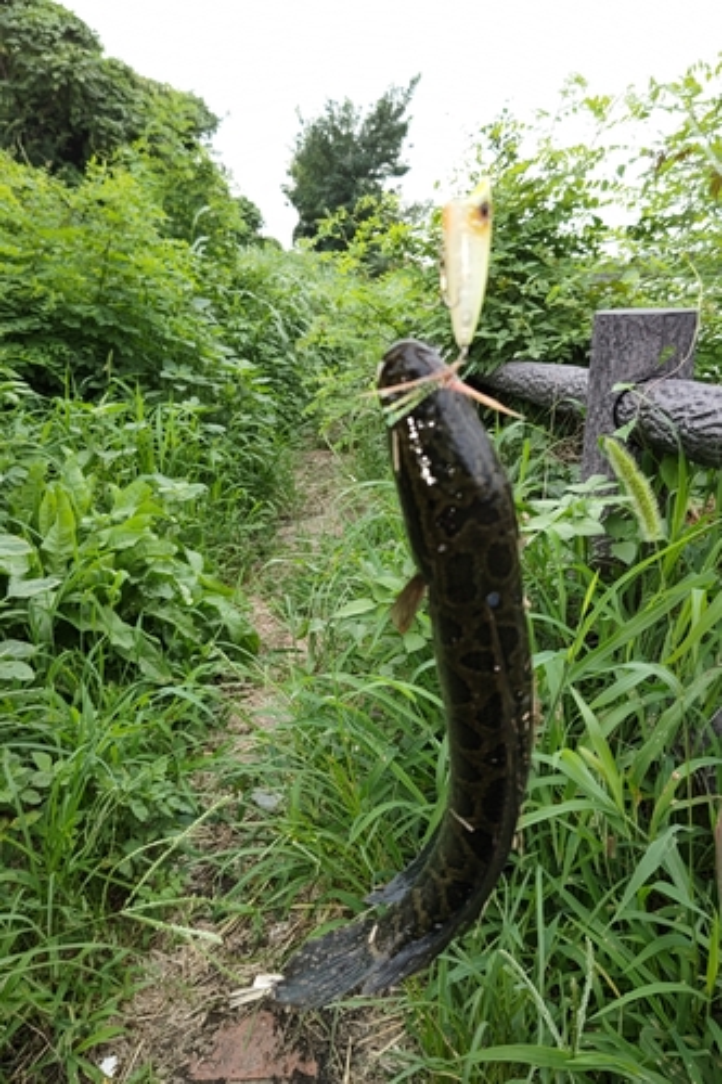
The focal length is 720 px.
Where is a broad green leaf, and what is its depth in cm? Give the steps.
Pixel: (57, 523)
Endpoints: (55, 484), (63, 558)
Size in pixels = sqrt((63 - 55)**2 + (558 - 484)**2) = 74 px
True size ~ 17.6 cm
Distance = focal length * true size / size in pixels = 720 * 17.6 / 74 = 171.2 cm
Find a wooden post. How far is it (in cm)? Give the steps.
Pixel: (632, 365)
Endpoints: (582, 475), (668, 308)
Size in pixels = sqrt((668 - 582)**2 + (475 - 308)**2) = 188 px
True size ~ 35.2 cm
Distance = focal length * true size / size in pixels = 720 * 35.2 / 188 = 134.8 cm
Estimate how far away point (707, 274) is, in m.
1.752
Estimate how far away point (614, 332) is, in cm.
134.9
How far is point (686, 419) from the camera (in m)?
1.200
